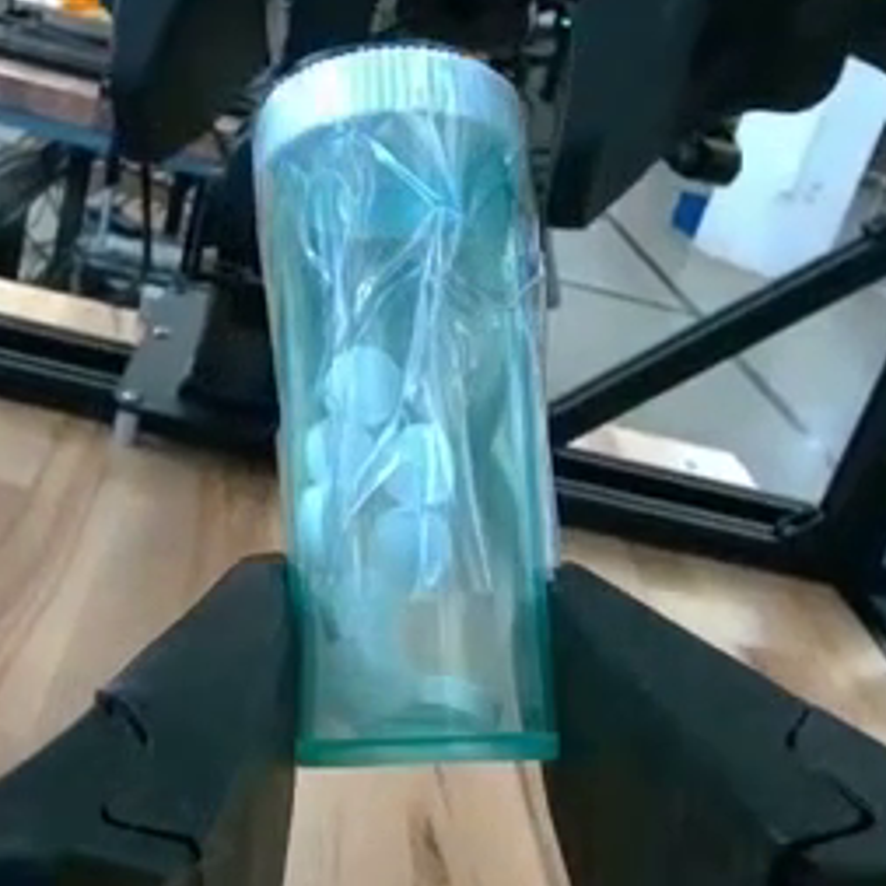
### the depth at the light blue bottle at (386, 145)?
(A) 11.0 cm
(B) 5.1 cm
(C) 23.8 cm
A

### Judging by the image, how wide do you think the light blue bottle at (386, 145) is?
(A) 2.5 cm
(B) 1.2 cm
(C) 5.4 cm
A

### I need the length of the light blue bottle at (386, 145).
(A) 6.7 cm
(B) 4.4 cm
A

